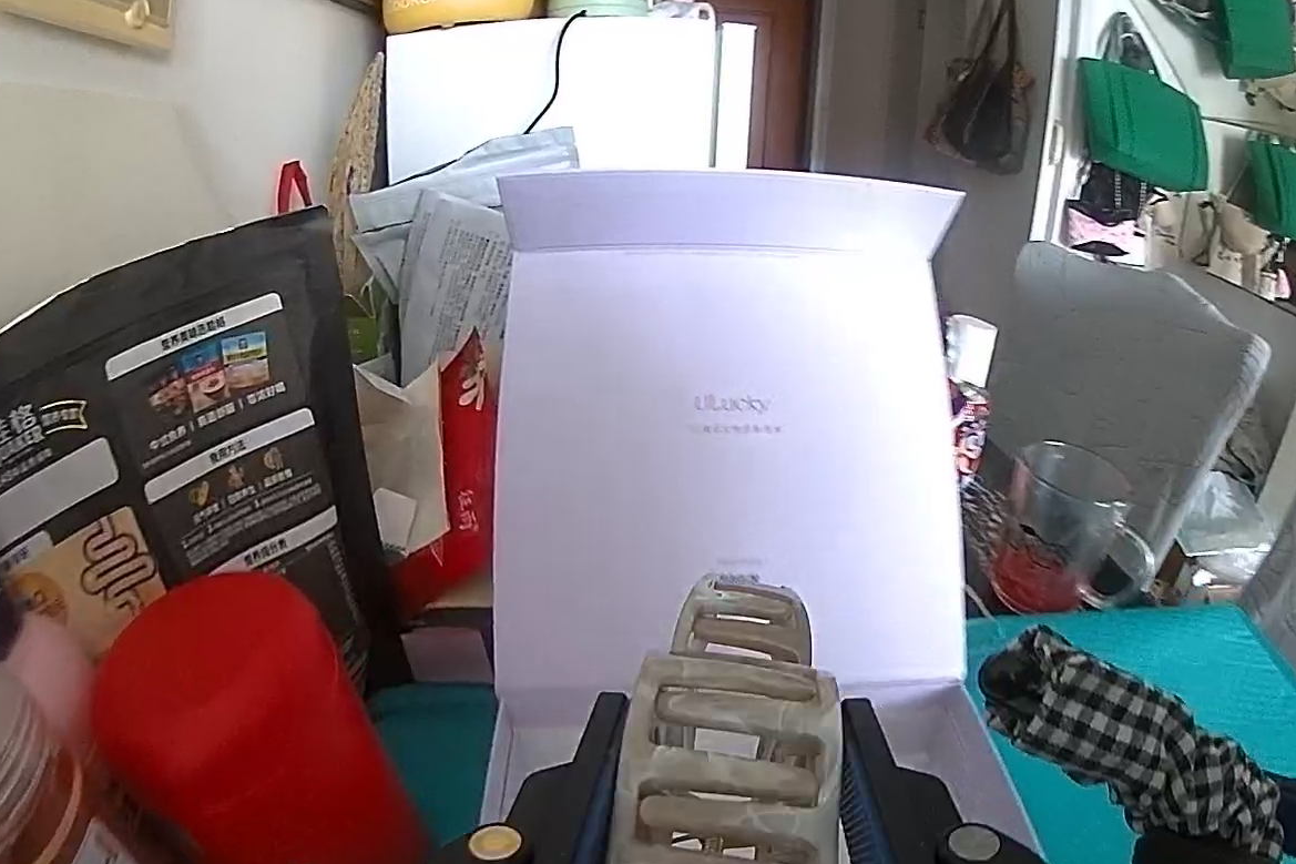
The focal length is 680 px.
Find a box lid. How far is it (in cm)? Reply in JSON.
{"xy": [726, 358], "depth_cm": 31.4}
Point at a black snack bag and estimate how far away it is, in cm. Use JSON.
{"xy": [160, 429], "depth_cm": 20.1}
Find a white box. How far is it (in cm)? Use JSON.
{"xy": [671, 304], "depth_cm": 31.6}
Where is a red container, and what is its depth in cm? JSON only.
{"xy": [227, 709], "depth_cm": 15.9}
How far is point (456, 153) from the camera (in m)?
0.74
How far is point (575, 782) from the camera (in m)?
0.09
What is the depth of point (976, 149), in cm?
178.0
